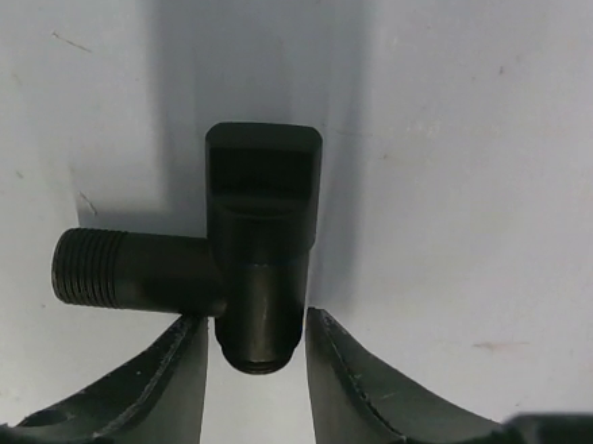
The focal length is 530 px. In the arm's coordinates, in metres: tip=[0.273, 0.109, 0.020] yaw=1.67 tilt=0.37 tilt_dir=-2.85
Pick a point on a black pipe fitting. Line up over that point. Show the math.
Black pipe fitting: pixel (243, 275)
Spot straight below the gripper: (255, 318)
Error right in the image ≈ 0.000 m
Error up in the image ≈ 0.026 m
Image right, in the arm's axes = (cos(yaw), sin(yaw)) = (cos(1.67), sin(1.67)) = (-0.099, 0.995)
Image up, in the arm's axes = (-sin(yaw), cos(yaw)) = (-0.995, -0.099)
Move = error right × image right + error up × image up = 0.000 × (-0.099, 0.995) + 0.026 × (-0.995, -0.099) = (-0.026, -0.003) m
Target = tip + move = (0.273, 0.109) + (-0.026, -0.003) = (0.247, 0.106) m
Distance to move = √((-0.026)² + (-0.003)²) = 0.026 m
Lined up already (within 0.02 m)? 0.026 ≥ 0.02, so no
